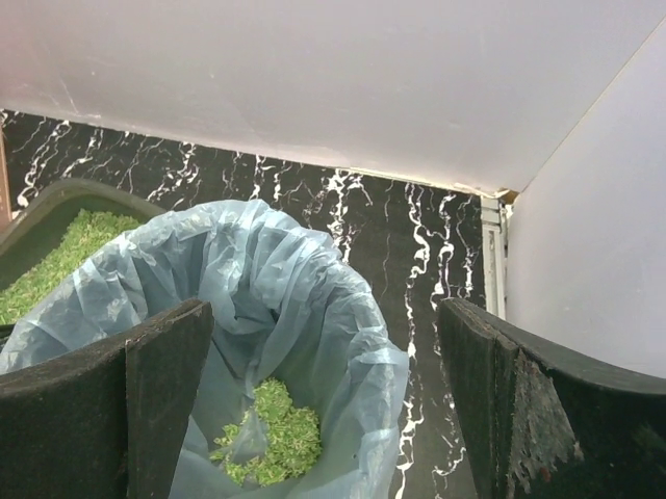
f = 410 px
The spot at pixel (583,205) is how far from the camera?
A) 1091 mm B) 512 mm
B
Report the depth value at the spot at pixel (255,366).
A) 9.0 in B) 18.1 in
B
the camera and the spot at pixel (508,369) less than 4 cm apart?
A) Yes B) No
B
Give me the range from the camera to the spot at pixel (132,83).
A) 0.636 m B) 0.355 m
A
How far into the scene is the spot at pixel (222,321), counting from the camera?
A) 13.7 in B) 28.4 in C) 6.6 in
A
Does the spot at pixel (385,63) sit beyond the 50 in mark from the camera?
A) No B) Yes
A
